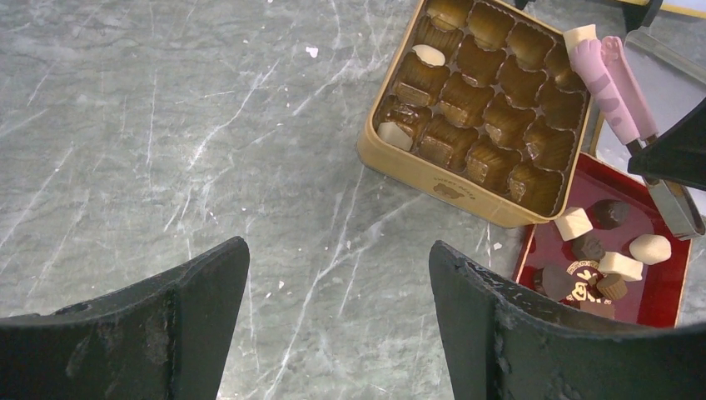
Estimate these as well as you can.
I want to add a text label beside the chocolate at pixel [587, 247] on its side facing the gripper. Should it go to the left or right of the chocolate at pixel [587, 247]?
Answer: left
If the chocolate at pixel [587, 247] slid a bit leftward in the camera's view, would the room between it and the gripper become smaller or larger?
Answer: smaller
